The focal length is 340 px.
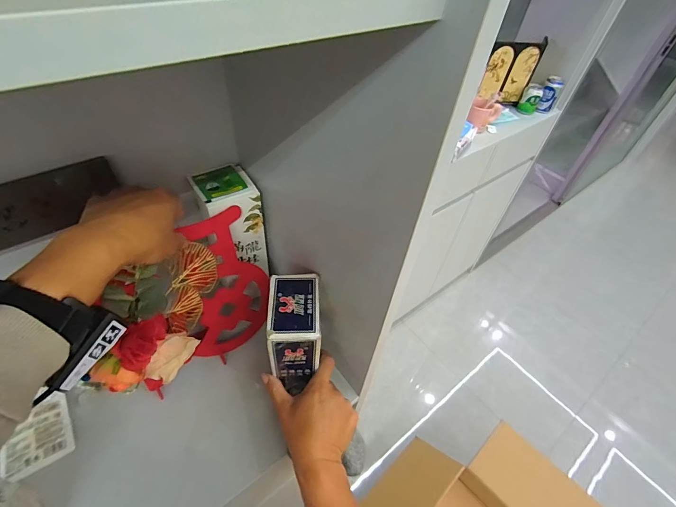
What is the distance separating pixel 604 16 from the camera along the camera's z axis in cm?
106.9

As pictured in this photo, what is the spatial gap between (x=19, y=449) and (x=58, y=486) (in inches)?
2.84

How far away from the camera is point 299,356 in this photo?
0.431m

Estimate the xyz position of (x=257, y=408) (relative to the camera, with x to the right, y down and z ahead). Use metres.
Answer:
(-0.122, 0.235, 0.520)

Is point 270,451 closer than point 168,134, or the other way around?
point 168,134

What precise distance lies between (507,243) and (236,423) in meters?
2.036

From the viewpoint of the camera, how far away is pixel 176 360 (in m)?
0.431

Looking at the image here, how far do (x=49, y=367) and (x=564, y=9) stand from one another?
1.590 meters

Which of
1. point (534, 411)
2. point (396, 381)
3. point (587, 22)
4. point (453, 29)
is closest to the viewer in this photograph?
point (453, 29)

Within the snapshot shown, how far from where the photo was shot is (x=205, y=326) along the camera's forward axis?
1.682 ft

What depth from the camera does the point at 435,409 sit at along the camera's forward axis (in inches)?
61.67

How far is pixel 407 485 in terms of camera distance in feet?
3.578

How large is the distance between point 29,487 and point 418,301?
60.24 inches

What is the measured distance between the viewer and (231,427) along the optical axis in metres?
0.499

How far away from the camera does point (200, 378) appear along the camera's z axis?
0.533 meters

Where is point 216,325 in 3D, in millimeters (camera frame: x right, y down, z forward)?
(-187, 111, 531)

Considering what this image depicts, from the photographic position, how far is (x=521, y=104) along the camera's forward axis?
4.026ft

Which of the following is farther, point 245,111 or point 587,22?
point 587,22

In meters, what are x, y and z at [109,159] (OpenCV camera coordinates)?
(-0.275, -0.113, 0.414)

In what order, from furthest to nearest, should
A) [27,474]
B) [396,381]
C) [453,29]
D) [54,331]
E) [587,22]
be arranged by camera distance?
[396,381], [587,22], [27,474], [54,331], [453,29]

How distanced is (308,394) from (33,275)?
1.010 ft

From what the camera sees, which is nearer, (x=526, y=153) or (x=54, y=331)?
(x=54, y=331)

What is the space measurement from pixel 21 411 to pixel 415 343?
1687 mm
